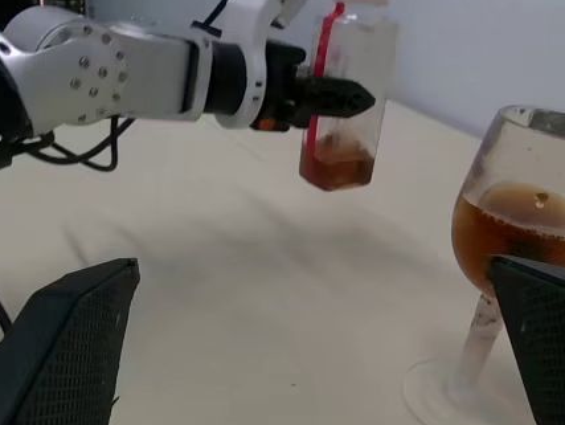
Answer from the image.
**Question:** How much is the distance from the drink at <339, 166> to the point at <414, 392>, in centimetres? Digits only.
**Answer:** 17.6

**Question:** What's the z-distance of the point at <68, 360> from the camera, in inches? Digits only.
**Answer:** 2.7

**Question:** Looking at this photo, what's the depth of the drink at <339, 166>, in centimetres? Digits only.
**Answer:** 41.0

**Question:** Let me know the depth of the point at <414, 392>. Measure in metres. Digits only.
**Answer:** 0.323

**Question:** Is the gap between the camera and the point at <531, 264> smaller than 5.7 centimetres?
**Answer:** No.

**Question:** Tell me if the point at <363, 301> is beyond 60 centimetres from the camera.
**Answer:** No.

